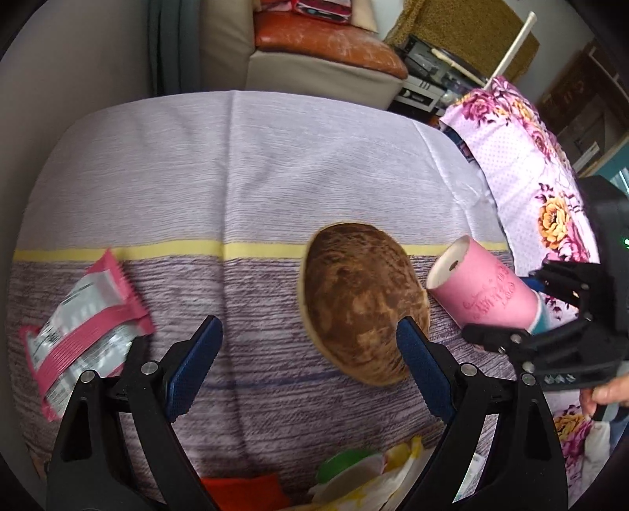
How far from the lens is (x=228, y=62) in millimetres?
598

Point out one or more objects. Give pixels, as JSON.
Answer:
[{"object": "pink-and-silver snack wrapper", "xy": [85, 330]}]

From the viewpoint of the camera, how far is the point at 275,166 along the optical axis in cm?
19.4

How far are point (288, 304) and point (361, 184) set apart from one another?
0.423 feet

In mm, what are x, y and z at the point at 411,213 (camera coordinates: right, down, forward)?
(101, -41, 217)

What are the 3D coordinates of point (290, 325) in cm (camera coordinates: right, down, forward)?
(-1.1, 4.5, 15.1)

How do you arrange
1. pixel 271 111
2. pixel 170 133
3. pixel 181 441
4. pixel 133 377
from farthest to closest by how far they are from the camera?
pixel 271 111
pixel 170 133
pixel 181 441
pixel 133 377

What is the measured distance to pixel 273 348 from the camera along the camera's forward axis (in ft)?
0.467

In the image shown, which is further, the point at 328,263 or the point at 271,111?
the point at 271,111

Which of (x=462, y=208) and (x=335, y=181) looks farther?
(x=462, y=208)

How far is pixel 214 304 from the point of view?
0.461ft

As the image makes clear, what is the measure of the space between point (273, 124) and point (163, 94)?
2.527 feet

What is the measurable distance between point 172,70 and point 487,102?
98.7cm

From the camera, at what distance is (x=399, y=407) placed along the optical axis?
0.478ft

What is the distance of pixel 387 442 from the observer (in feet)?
0.434

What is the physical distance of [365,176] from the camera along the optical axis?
0.720 feet

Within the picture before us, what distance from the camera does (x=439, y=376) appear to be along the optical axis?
6.9 cm

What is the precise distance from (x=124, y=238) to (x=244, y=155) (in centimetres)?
12.0
